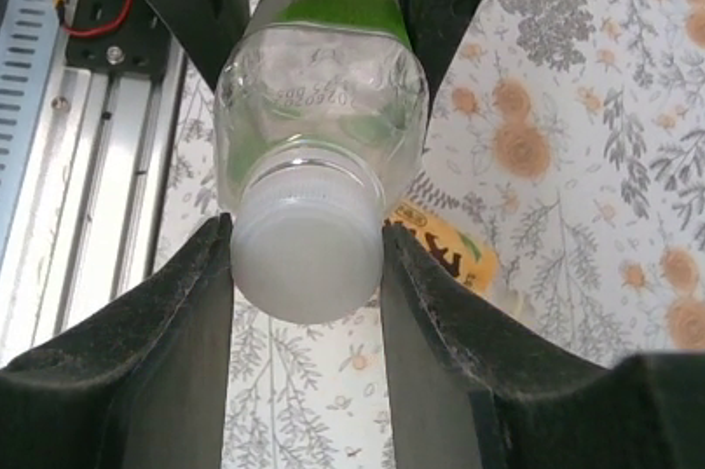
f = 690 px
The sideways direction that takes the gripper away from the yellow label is left.
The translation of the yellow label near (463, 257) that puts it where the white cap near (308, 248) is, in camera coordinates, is 9.0 centimetres left, 4.5 centimetres up and 27.9 centimetres back.
